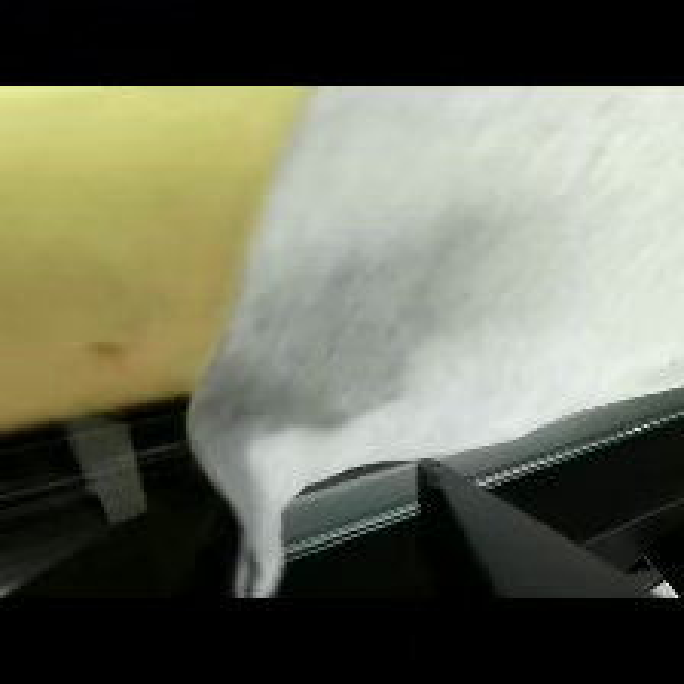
distance camera the surface at [245, 117]
A) 19.6 centimetres
B) 11.2 centimetres
B
Work out how far the surface at [157, 303] is from the camera's viewpoint.
A) 13.4 centimetres
B) 7.0 centimetres
A
Could you work out the distance between the surface at [245, 117] and the surface at [108, 239]?
A) 2.9 centimetres
B) 1.9 centimetres
A
